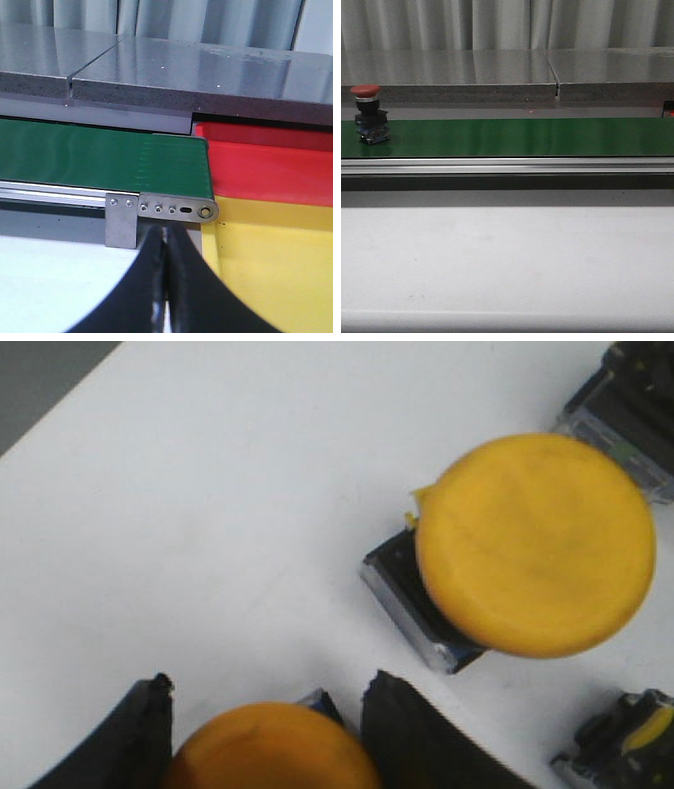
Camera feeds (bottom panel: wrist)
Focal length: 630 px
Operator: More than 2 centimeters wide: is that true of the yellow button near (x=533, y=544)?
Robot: yes
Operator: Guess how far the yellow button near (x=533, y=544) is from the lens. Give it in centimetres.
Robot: roughly 10.2 centimeters
